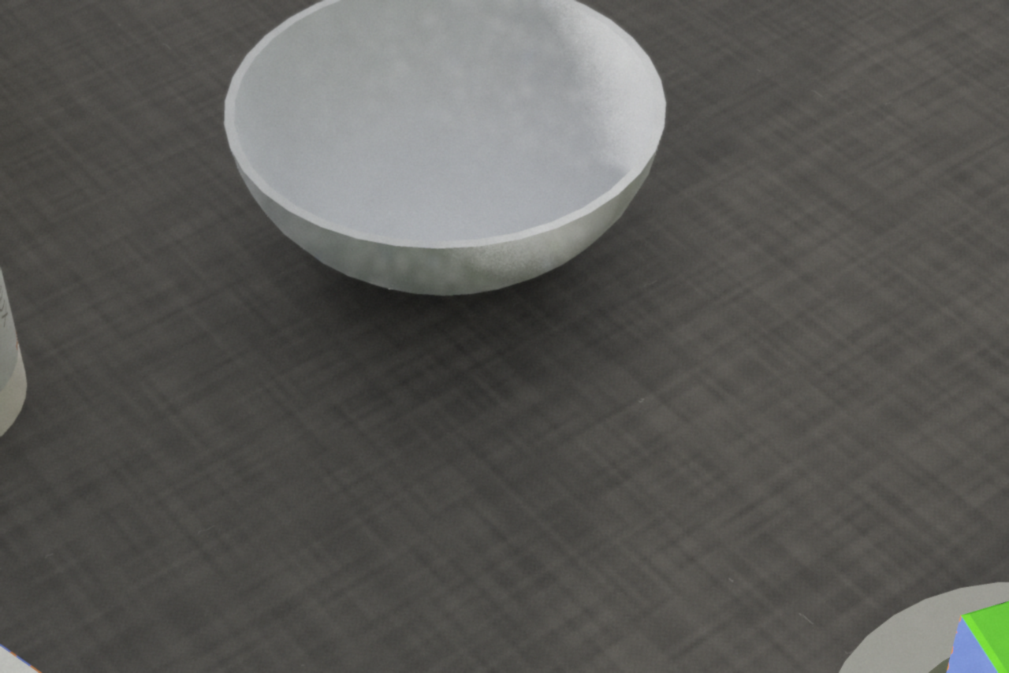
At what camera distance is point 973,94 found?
70.4cm

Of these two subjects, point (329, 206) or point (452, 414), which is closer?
point (452, 414)

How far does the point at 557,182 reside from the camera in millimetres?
662

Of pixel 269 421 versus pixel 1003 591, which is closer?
pixel 1003 591

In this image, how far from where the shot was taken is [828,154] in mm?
681

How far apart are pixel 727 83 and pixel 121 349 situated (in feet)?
0.770

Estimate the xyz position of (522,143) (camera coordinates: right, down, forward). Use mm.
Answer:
(6, -64, 674)

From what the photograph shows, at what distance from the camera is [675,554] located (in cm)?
55.6

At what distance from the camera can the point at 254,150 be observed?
0.634 meters

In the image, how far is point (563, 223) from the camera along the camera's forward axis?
583 millimetres

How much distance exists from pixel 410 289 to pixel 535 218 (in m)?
0.067

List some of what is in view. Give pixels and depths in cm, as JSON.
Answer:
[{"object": "bowl", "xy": [444, 136], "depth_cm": 68.0}]

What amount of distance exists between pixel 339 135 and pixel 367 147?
0.41 inches

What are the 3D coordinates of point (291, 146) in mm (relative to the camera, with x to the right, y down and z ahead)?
(-69, -61, 654)

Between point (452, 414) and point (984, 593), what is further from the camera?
point (452, 414)

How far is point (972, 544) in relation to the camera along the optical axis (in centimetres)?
55.9

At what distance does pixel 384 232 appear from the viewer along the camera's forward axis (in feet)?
2.122

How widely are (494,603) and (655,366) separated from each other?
102 mm
